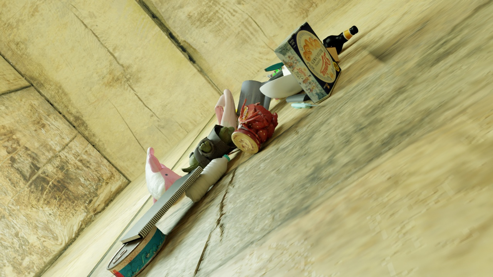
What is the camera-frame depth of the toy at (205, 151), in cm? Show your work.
Opposite edges: (231, 127), (189, 172)
Actual size parallel to the image plane ≈ 16.2 cm
Apparent size = √((231 - 189)² + (172 - 127)²) = 62 px
Focal length ≈ 350 px
Distance from the camera = focal length · actual size / apparent size = 350 · 16.2 / 62 = 91.5 cm
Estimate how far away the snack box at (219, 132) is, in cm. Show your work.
Opposite edges: (233, 104), (191, 157)
Actual size parallel to the image plane ≈ 22.4 cm
Apparent size = √((233 - 191)² + (157 - 104)²) = 68 px
Distance from the camera = focal length · actual size / apparent size = 350 · 22.4 / 68 = 115.3 cm
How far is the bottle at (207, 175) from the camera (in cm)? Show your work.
Opposite edges: (228, 156), (189, 198)
Actual size parallel to the image plane ≈ 13.7 cm
Apparent size = √((228 - 189)² + (198 - 156)²) = 57 px
Distance from the camera = focal length · actual size / apparent size = 350 · 13.7 / 57 = 84.1 cm
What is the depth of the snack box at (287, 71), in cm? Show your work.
Opposite edges: (281, 67), (338, 54)
Actual size parallel to the image plane ≈ 15.9 cm
Apparent size = √((338 - 281)² + (67 - 54)²) = 58 px
Distance from the camera = focal length · actual size / apparent size = 350 · 15.9 / 58 = 95.9 cm
